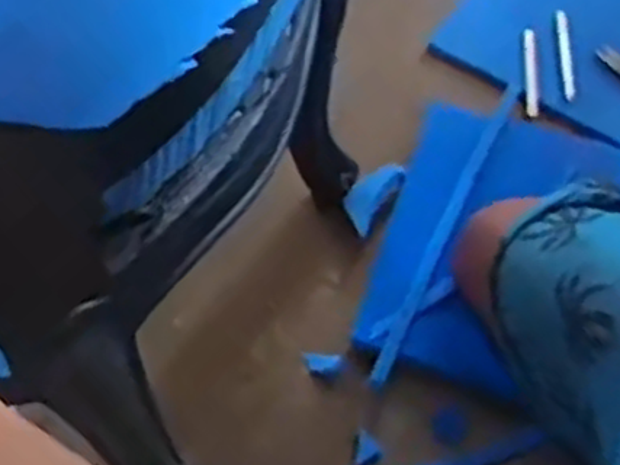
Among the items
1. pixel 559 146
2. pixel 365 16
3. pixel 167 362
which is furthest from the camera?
pixel 365 16

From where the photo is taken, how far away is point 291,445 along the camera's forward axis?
0.87m

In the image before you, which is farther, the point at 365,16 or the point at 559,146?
the point at 365,16

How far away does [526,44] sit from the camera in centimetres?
104.7

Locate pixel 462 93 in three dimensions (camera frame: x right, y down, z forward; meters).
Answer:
(0.174, -0.159, 1.065)

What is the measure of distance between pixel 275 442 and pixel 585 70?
525 millimetres

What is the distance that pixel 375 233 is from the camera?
939mm

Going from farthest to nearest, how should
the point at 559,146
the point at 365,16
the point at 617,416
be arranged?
the point at 365,16
the point at 559,146
the point at 617,416

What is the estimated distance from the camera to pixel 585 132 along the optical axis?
39.28 inches

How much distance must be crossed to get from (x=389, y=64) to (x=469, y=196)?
0.691ft

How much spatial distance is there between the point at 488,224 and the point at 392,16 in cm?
38.2

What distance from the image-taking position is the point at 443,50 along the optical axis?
3.504 feet

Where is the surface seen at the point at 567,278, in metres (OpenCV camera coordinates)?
(0.199, 0.035, 0.727)

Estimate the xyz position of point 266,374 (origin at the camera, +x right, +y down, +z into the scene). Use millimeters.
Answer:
(-41, 133, 887)

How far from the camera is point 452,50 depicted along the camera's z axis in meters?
1.07

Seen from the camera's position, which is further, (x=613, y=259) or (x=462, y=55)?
(x=462, y=55)

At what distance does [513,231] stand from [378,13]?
428 mm

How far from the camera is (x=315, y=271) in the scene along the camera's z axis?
926 mm

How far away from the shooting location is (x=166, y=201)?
477 millimetres

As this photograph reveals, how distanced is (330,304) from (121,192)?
1.592 ft

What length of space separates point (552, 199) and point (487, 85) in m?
0.29

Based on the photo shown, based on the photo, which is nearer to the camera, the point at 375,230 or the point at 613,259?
the point at 613,259

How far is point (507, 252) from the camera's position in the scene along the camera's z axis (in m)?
0.79
